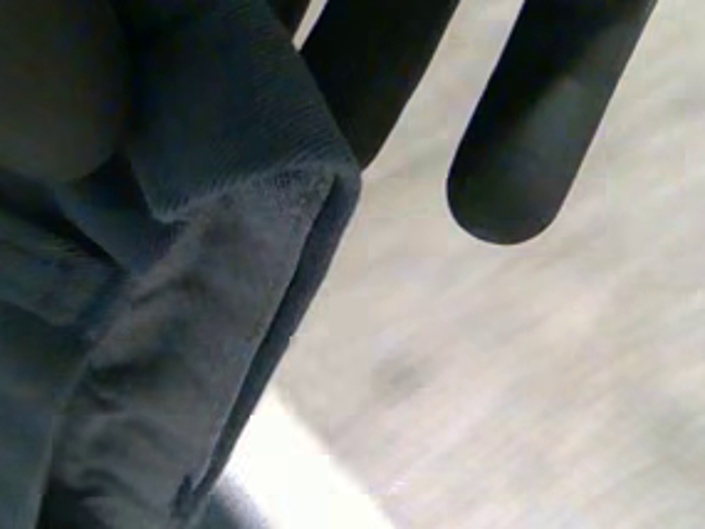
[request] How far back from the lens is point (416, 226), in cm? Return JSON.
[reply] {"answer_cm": 57.4}
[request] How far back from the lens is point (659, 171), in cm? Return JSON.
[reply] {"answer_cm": 54.4}
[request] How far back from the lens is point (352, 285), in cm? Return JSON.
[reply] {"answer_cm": 58.3}
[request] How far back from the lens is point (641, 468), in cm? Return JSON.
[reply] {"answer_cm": 55.0}
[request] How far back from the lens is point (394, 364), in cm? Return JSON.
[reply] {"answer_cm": 57.9}
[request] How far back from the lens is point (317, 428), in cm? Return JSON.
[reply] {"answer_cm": 59.0}
